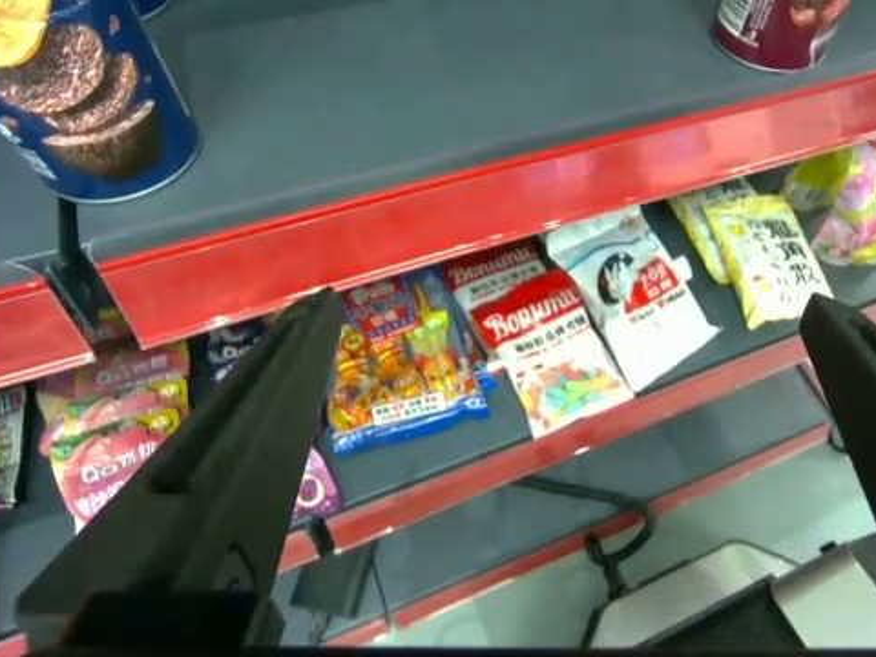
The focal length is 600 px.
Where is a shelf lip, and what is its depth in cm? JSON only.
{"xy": [17, 344], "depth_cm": 24.1}
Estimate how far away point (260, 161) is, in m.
0.268
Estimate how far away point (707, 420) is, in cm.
110.0
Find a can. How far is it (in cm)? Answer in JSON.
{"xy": [772, 33], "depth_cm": 31.3}
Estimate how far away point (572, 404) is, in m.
0.657
